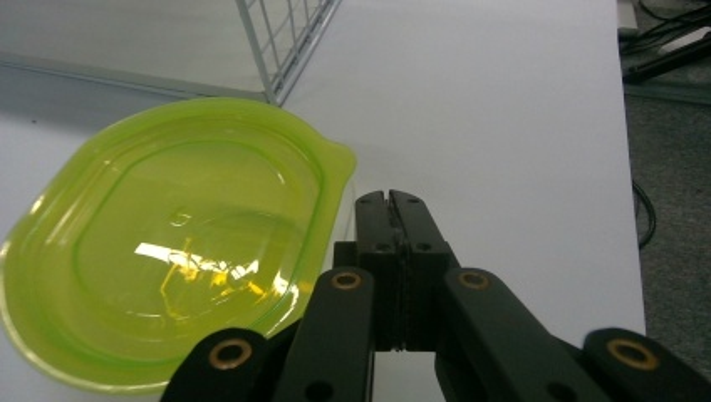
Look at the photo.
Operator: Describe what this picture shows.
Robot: A closed black robot gripper is held over a white table, beside a translucent yellow-green plastic lid and near a white wire rack or basket.
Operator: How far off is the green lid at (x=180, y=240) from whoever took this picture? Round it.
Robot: 17 centimetres
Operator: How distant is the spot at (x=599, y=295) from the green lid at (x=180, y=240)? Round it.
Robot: 19 centimetres
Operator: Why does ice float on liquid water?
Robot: Ice floats because it is less dense than liquid water.
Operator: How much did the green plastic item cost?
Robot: I can't tell its price from the photo.
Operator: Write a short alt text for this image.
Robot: Black gripper next to a see-through lime-green plastic item on a white table.
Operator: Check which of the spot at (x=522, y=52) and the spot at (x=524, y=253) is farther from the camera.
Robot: The spot at (x=522, y=52)
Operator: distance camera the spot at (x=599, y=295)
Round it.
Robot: 16 centimetres
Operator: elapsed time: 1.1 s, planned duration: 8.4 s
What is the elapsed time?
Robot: The elapsed time is 1.1 s.
